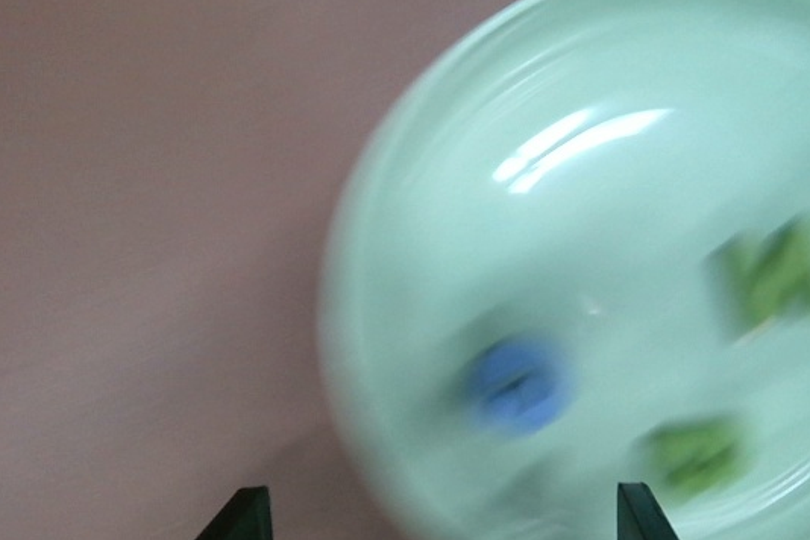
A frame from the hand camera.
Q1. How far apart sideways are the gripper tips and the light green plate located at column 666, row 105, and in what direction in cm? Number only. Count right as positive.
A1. 6.8

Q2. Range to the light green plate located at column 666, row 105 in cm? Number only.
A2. 18.2

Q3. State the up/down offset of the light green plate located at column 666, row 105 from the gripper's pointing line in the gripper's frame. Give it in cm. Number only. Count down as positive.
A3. -11.2

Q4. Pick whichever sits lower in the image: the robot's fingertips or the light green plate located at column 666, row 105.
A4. the robot's fingertips

